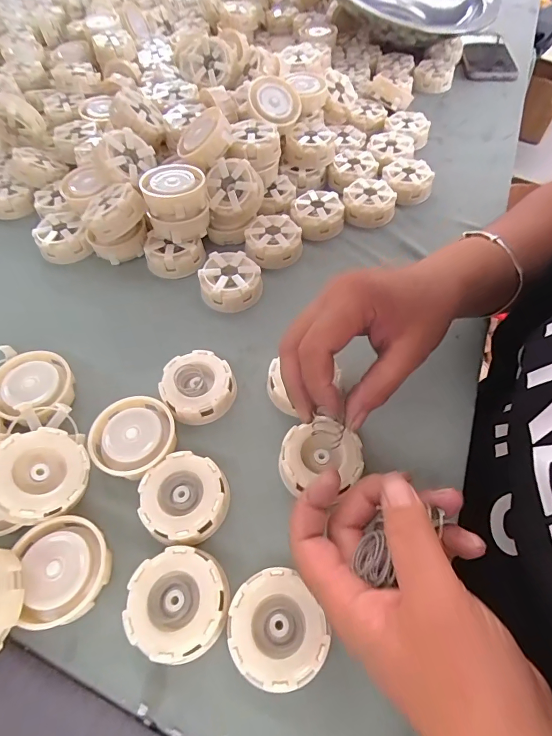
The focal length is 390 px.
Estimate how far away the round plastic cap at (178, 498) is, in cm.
28.2
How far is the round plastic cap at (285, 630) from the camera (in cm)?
24.0
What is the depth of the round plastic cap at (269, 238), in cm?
43.7
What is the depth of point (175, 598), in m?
0.24
